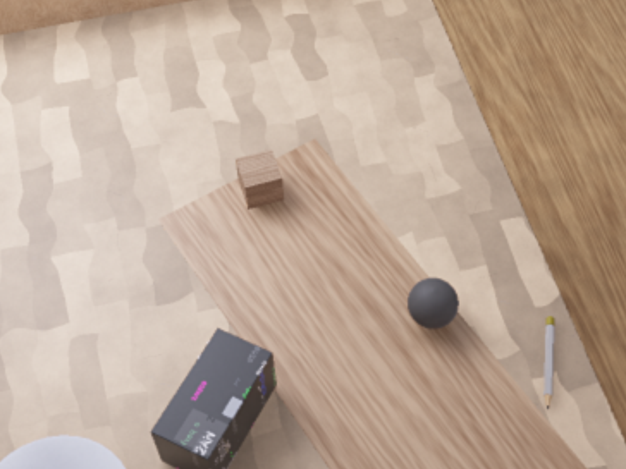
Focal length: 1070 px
### If you stretched a string from the box at pixel [215, 408] straight to the surface at [552, 375], how long would it be? [m] Digits only.
0.36

### Between the box at pixel [215, 408] and the cube at pixel [260, 179], how much farther out is the latter? [m] Digits only.
0.19

### I want to know how far the surface at [286, 234] is from the camera. [m] Digits only.
1.27

